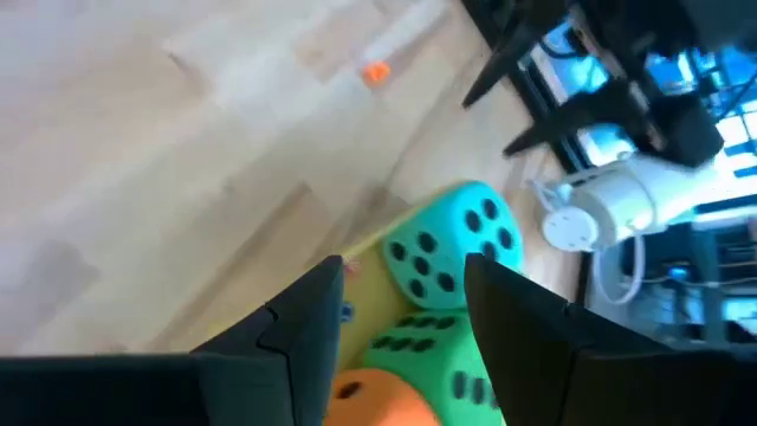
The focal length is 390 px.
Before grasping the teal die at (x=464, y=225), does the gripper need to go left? Nope
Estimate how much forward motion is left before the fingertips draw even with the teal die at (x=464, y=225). Approx. 0.159 m
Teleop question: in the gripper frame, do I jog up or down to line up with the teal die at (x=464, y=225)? Down
